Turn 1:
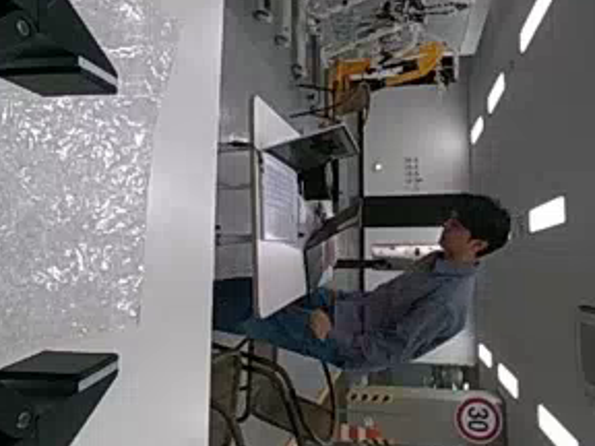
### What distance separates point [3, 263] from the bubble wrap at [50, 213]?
5 cm

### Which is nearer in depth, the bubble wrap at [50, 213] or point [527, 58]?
The bubble wrap at [50, 213]

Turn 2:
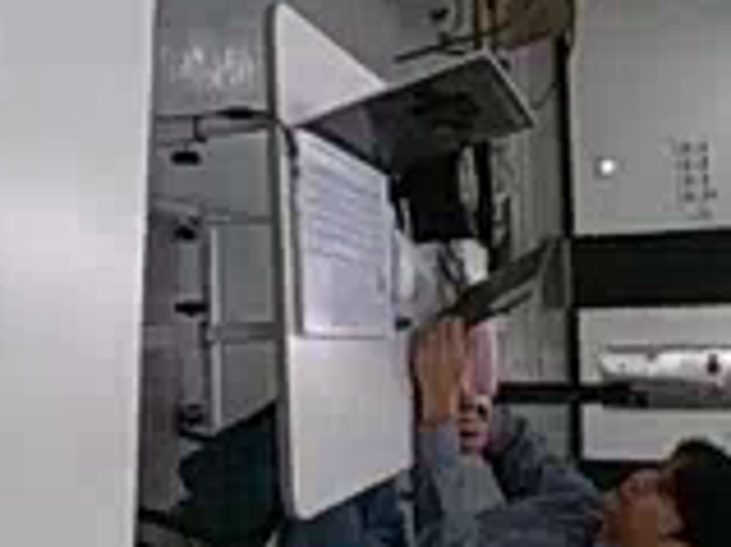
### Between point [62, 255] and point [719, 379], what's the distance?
693 cm

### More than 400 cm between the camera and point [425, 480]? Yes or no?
No

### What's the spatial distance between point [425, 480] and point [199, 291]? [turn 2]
94 cm

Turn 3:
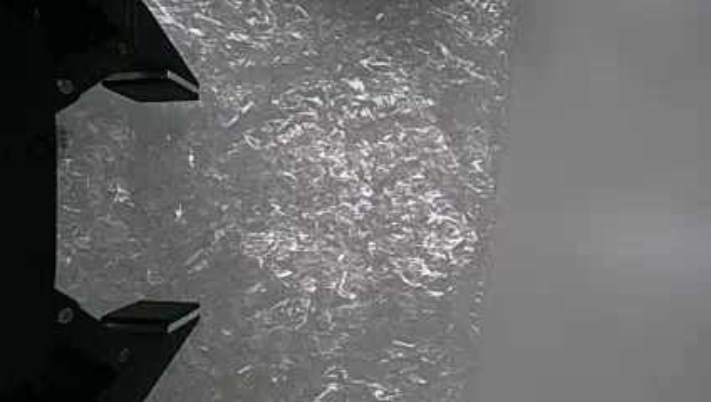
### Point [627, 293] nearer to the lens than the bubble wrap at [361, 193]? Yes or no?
No

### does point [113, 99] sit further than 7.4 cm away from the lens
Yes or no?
Yes

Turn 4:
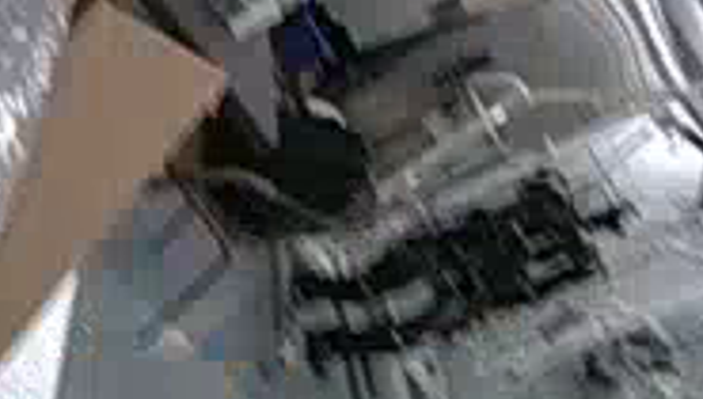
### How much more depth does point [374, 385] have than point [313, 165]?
198 cm

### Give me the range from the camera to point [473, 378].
502 cm

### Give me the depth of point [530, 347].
490 cm

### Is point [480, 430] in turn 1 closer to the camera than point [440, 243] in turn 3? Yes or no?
No

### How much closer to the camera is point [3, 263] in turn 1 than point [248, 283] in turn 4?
294 cm

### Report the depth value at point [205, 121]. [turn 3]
16 cm

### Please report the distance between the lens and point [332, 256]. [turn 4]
372 cm

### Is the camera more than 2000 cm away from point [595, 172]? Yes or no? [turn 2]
No

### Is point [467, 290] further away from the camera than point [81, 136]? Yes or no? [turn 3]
Yes

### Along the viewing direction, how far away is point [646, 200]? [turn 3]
25 cm

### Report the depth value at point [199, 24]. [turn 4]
145 cm

